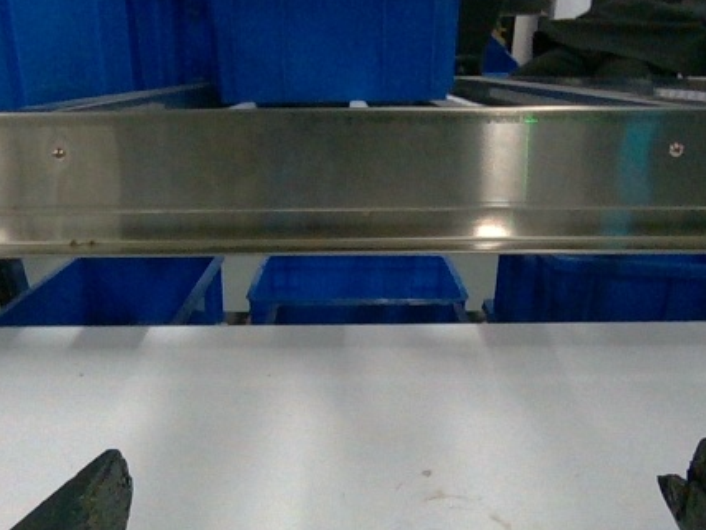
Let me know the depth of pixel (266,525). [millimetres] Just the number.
351
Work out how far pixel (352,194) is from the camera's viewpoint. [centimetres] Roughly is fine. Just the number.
46
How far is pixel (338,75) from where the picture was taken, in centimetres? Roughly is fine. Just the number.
93
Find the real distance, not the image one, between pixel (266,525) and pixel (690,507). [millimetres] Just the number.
292
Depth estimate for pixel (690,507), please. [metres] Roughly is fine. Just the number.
0.10
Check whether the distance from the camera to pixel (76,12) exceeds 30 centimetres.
yes
